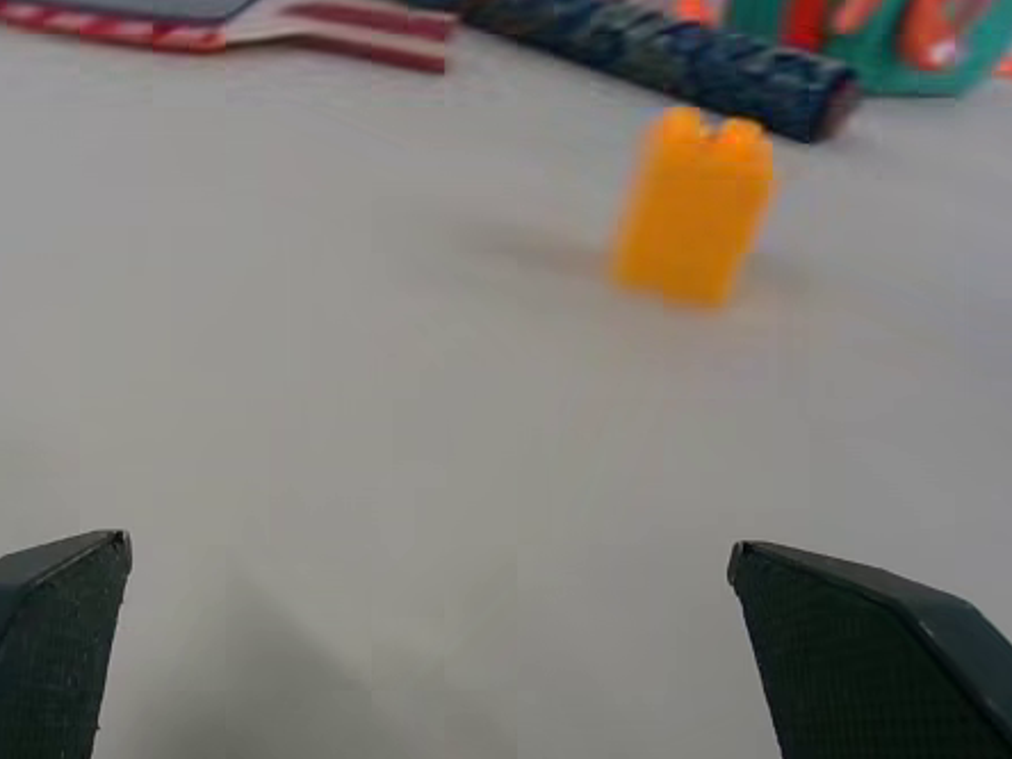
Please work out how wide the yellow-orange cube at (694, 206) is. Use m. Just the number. 0.034
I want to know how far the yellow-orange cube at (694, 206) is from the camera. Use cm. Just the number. 23.3
